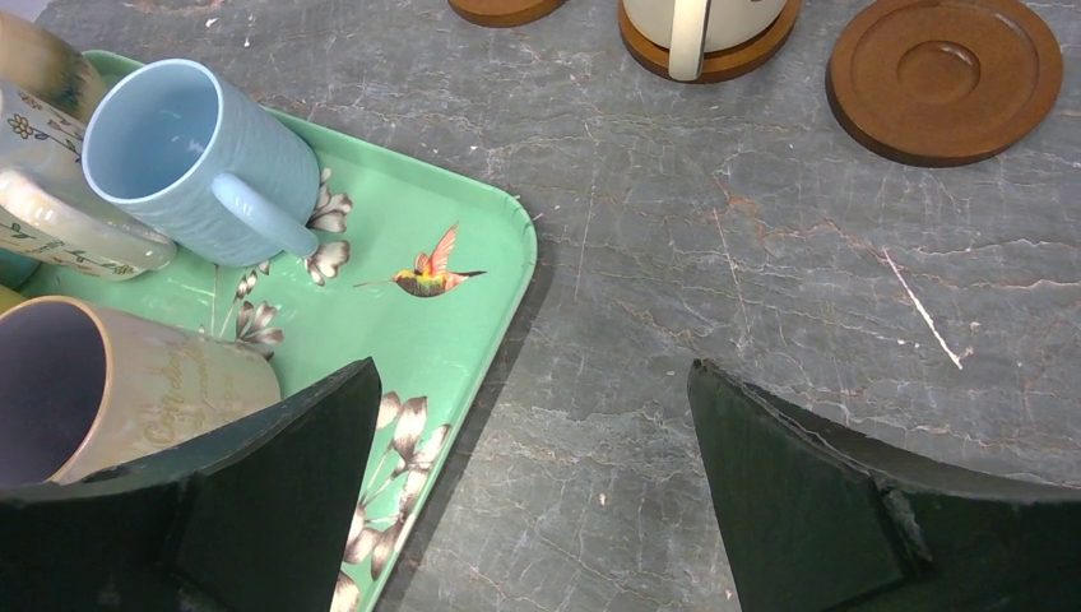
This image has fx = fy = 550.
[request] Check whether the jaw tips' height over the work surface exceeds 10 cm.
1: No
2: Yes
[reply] 2
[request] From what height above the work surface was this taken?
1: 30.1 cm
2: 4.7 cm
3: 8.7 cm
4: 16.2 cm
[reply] 1
